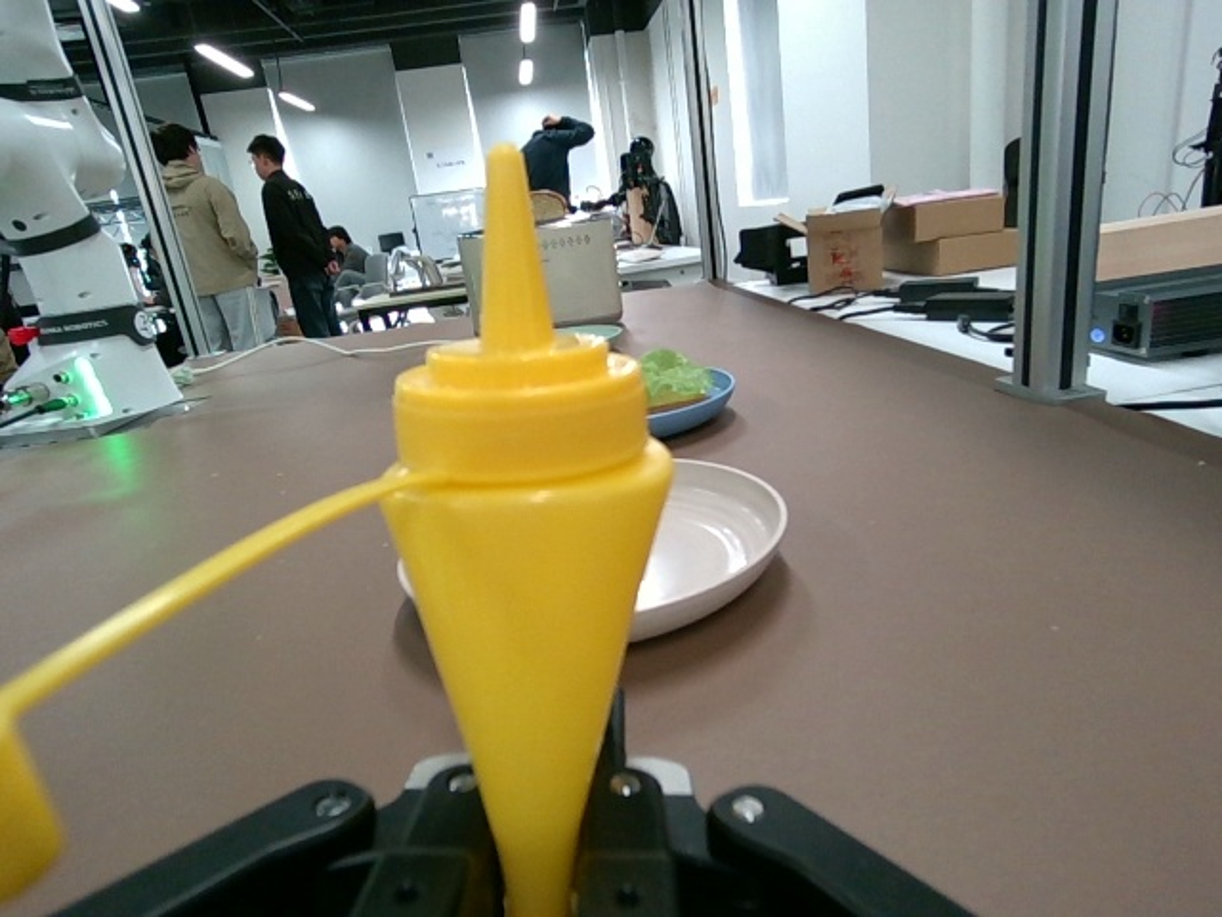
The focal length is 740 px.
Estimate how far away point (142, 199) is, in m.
1.511
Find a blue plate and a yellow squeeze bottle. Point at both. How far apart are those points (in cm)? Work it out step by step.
Blue plate: pixel (684, 419), depth ≈ 58.5 cm
Yellow squeeze bottle: pixel (524, 549), depth ≈ 9.7 cm
Offset across the image ≈ 8.0 cm
Depth offset = 58.5 - 9.7 = 48.8 cm
Distance = √(offset across the image² + depth offset²) = √(8.0² + 48.8²) = 49.5 cm
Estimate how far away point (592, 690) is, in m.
0.108
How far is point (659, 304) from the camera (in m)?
1.429
